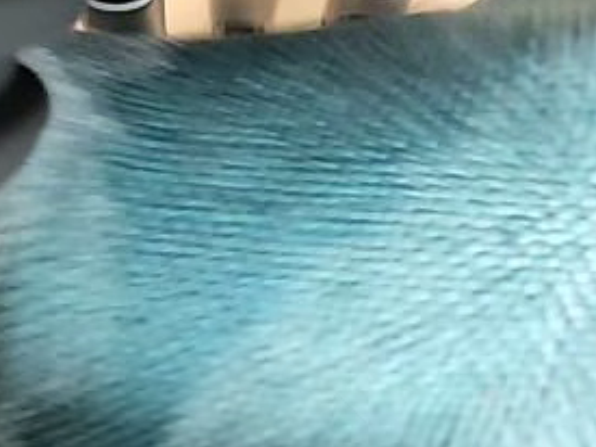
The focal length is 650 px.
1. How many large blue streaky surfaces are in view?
There is one large blue streaky surface.
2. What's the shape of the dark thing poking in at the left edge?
rounded
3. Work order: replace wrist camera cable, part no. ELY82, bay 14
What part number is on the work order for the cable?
The part number is ELY82.
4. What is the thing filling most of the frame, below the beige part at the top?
blue textured, fuzzy-looking surface
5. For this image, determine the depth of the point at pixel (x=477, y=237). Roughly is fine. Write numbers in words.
eleven centimetres
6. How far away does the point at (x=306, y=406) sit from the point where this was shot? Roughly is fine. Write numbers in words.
ten centimetres
